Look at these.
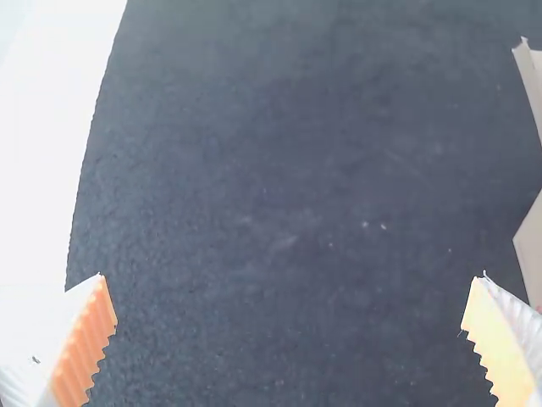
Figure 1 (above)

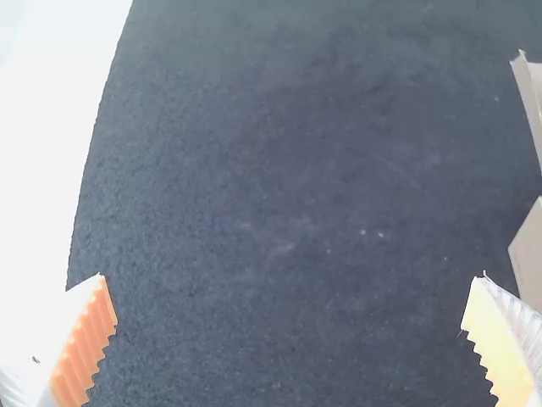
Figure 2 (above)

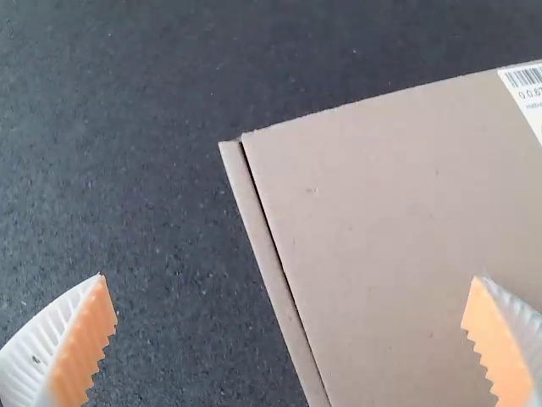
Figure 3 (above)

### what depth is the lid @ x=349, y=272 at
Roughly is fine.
I'd say 123 millimeters.

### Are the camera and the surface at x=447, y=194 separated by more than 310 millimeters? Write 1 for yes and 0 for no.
0

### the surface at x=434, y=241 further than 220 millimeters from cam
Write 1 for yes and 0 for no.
0

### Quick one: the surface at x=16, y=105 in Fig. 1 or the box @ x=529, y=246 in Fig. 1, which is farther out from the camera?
The surface at x=16, y=105 in Fig. 1 lies farther out.

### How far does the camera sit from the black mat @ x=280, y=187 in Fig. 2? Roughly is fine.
Estimated at 449 millimeters.

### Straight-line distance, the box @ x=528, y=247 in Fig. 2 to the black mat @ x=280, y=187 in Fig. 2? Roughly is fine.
Roughly 241 millimeters.

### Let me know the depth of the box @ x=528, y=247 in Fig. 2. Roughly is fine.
352 millimeters or so.

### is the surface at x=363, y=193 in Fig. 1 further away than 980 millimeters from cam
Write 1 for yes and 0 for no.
0

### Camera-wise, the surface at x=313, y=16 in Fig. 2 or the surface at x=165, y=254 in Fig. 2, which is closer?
Should be the surface at x=165, y=254 in Fig. 2.

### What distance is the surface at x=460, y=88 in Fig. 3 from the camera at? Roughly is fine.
It's roughly 136 millimeters from the lens.

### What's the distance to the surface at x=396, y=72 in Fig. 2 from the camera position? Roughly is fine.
Its depth is about 534 millimeters.

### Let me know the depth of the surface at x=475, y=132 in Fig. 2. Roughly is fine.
I'd say 476 millimeters.

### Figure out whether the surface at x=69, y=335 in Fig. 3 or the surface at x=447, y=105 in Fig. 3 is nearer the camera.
The nearer one is the surface at x=69, y=335 in Fig. 3.

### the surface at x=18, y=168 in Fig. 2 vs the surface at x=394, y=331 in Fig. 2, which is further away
The surface at x=18, y=168 in Fig. 2 is farther.

